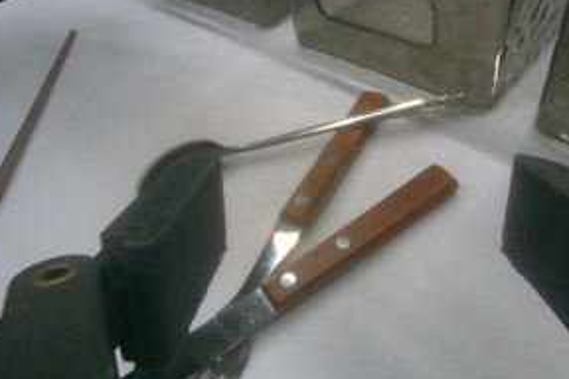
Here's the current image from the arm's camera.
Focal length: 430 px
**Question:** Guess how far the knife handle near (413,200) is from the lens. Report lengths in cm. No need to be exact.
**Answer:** 19 centimetres.

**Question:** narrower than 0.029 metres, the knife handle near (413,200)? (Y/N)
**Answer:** Y.

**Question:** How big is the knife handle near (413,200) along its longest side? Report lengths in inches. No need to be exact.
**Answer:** 4 inches.

